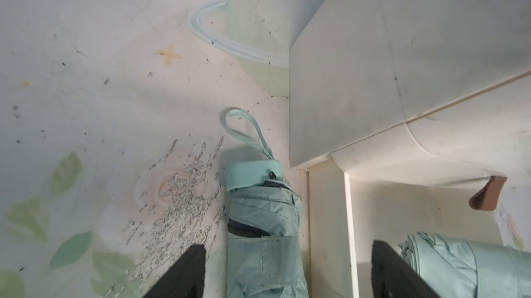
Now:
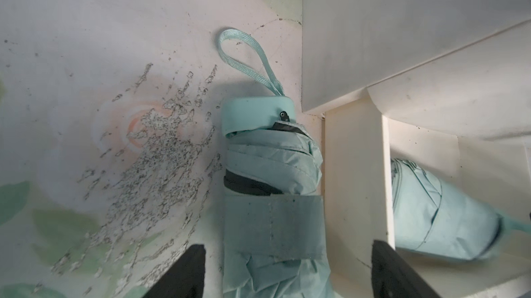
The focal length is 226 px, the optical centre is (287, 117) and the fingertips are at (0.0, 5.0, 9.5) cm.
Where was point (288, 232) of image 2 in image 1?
[273, 265]
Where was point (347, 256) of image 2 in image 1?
[325, 288]
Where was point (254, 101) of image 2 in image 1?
[250, 164]
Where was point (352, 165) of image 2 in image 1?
[328, 211]
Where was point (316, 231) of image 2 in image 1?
[294, 263]
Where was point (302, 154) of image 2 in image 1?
[285, 204]
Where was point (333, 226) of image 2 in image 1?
[316, 264]
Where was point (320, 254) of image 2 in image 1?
[297, 281]
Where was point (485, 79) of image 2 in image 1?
[393, 152]
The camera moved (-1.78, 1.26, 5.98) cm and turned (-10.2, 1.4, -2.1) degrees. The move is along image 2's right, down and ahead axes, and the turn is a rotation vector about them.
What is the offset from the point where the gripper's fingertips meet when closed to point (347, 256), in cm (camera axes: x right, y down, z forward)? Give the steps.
Match in image 1: (325, 288)
Lens distortion: small
With the camera's turn undone = (325, 288) rotated by (10.2, -1.4, 2.1) degrees = (311, 232)
Shift in x = 311 - 347 = -36 px
Pixels from centre = 311 - 287 = 24 px
Depth = (focal length * move right - pixels from centre * move ahead) / shift = (226 * (-1.78) - 24 * 5.98) / (-36) = (-402.28 - 143.52) / (-36) = -545.8 / (-36) = 15.2 cm
Right of the camera ≈ 4.0 cm
Down from the camera ≈ 8.7 cm
From the fingertips = (right, down, depth) - fingertips = (4.0, 8.7, 15.2) - (0.0, 5.0, 9.5) = (4.0, 3.7, 5.7) cm
Between the fingers? no
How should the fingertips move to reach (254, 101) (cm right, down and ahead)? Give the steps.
Match in image 1: (250, 164)
Lens distortion: small, but non-square pixels can throw off triangulation
Depth ≈ 15.8 cm
Right of the camera = (x - centre x) * depth / focal length = (254 - 287) * 15.8 / 226 = -2.3 cm
Down from the camera = (y - centre y) * depth / focal length = (101 - 117) * 15.8 / 226 = -1.1 cm
From the fingertips = (right, down, depth) - fingertips = (-2.3, -1.1, 15.8) - (0.0, 5.0, 9.5) = (-2.3, -6.1, 6.3) cm
Between the fingers? no
